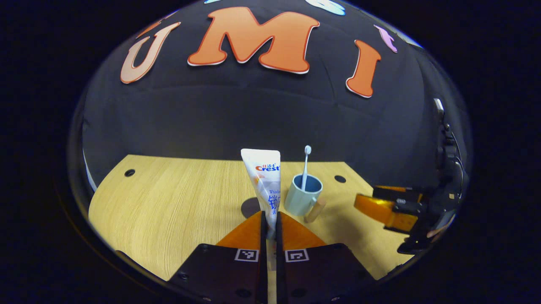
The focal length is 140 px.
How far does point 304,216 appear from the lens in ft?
1.094

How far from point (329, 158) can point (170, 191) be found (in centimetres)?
66.9

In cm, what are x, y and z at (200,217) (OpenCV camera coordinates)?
(-18.1, 18.4, 27.9)

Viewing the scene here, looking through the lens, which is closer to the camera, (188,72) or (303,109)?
(188,72)

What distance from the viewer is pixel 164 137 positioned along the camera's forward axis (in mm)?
393

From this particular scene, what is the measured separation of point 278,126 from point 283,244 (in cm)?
42.8

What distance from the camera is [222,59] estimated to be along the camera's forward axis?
28.9cm

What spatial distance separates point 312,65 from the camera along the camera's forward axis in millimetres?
338

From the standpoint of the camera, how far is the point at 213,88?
0.342 meters

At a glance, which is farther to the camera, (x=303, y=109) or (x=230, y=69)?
(x=303, y=109)

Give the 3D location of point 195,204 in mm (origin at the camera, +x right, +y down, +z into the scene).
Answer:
(-209, 159, 310)

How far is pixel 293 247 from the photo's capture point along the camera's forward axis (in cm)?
6.8

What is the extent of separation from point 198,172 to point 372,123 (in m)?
0.817

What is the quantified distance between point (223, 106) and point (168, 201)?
0.373 meters

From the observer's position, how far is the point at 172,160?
44.8 centimetres

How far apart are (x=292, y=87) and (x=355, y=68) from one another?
0.294m

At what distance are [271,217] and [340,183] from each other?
0.484 meters

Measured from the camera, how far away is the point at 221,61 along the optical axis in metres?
0.293

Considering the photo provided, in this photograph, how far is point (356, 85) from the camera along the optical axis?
390mm

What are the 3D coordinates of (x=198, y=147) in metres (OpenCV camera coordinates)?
(-0.265, -0.030, 0.452)
